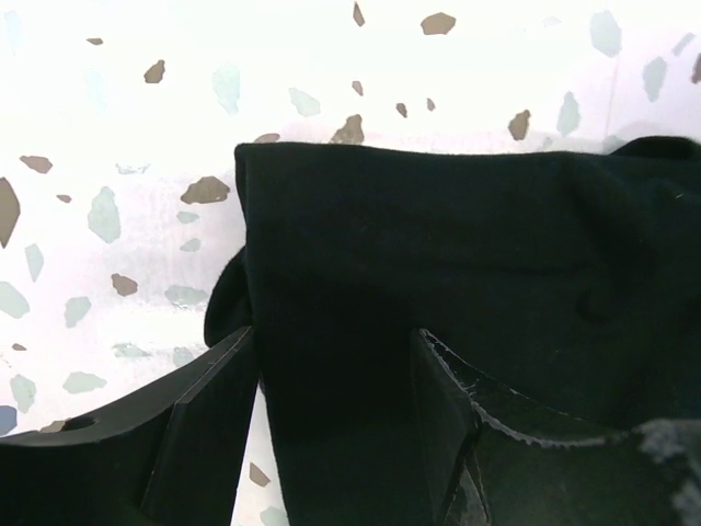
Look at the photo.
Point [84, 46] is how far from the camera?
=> 15.8 cm
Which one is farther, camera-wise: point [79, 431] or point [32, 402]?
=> point [32, 402]
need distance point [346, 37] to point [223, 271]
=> 10.4 cm
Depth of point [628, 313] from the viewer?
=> 18.0 cm
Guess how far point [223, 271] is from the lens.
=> 17.3 cm
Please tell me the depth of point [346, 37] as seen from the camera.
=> 16.5 cm
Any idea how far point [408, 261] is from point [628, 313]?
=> 10.0 cm
